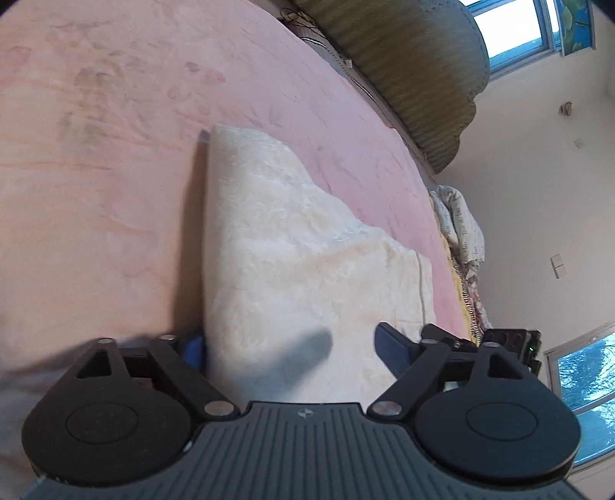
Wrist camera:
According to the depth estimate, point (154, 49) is 157 mm from the camera.
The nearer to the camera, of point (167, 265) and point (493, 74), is point (167, 265).
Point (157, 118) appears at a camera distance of 145 mm.
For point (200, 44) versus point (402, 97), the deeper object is point (402, 97).
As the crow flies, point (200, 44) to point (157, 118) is 139 mm.
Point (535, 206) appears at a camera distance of 1726 mm.
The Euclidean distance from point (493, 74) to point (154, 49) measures 2152 mm.
